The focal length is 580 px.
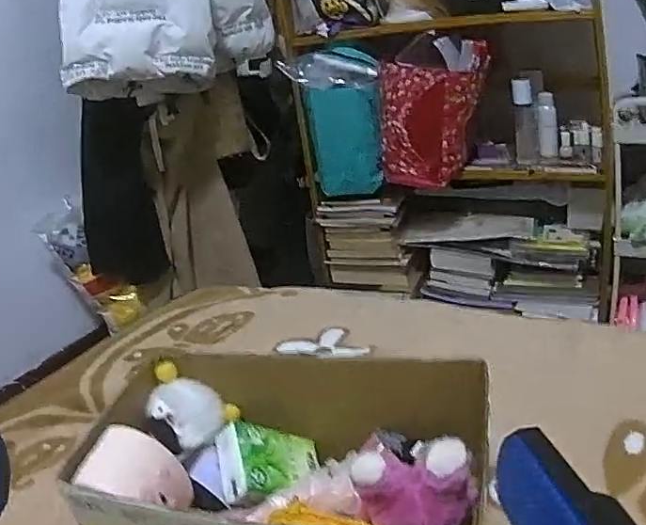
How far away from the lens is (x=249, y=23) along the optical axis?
114.2 centimetres

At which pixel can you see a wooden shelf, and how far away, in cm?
[538, 176], 114.9 cm

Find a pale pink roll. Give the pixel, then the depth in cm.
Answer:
(128, 469), 31.3 cm

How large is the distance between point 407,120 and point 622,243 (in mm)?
511

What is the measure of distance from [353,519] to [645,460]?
25.7 centimetres

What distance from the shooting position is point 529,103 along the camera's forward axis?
3.782ft

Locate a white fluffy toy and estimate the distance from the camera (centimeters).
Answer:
[184, 408], 39.8 centimeters

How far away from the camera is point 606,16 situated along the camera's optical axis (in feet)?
3.85

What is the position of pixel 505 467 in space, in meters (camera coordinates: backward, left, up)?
(-0.105, -0.036, -0.039)

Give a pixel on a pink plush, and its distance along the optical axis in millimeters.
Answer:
(420, 483), 287 millimeters

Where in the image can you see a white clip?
(322,344)

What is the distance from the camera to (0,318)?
1282mm

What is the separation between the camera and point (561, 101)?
4.074ft

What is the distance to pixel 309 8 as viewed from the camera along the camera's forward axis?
1193mm

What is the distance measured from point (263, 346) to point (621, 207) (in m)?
0.84

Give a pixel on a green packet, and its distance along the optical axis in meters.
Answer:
[275,449], 0.382 meters

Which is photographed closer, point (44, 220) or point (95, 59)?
point (95, 59)

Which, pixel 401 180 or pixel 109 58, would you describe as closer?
pixel 109 58

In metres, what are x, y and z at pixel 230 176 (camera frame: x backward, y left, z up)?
(-1.389, 0.222, 0.209)

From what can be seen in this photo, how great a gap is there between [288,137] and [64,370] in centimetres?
92.7

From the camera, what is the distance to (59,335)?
1.44 meters

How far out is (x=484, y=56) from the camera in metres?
1.07

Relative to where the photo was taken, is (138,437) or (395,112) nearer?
(138,437)
